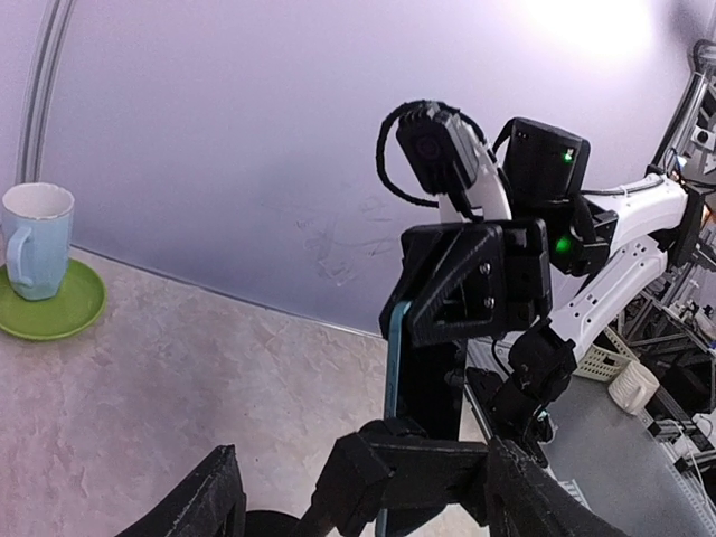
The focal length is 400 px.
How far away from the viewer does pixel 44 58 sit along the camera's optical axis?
36.6 centimetres

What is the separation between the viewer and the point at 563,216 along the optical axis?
0.301 m

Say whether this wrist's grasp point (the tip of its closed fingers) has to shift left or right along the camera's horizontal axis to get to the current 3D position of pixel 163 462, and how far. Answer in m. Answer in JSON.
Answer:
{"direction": "left", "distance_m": 0.164}

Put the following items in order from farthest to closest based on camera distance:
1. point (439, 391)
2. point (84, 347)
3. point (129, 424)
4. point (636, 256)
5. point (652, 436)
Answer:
point (652, 436), point (636, 256), point (84, 347), point (129, 424), point (439, 391)

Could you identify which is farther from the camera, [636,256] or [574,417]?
[574,417]

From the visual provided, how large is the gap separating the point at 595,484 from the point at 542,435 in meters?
0.119

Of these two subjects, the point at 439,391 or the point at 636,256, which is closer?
the point at 439,391

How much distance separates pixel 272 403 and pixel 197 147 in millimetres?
350

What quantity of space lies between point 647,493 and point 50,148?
1092 millimetres

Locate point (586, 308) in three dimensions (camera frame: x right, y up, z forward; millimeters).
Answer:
(292, -50, 449)

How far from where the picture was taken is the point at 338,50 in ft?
1.521

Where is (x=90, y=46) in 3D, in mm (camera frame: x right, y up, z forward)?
(-371, 307, 395)

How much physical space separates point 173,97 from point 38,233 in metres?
0.264

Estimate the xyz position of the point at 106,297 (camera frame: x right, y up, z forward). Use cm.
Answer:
(-28.3, -3.1, 38.2)

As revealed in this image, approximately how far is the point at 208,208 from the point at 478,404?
481mm

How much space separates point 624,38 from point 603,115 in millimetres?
149

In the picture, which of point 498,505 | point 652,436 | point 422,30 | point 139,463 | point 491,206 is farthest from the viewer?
point 652,436

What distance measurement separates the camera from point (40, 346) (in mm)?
298

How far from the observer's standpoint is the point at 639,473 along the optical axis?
0.504 meters

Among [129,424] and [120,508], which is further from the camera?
[129,424]

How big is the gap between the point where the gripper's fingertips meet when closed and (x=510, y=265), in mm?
168

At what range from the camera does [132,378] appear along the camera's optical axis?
331 millimetres

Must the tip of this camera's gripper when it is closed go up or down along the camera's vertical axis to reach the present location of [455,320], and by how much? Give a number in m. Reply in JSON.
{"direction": "up", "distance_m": 0.022}

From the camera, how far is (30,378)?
0.264 meters

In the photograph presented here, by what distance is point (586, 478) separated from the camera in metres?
0.456

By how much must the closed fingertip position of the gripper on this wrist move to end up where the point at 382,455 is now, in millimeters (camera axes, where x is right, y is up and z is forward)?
(6, -7, 20)

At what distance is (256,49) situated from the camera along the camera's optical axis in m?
0.447
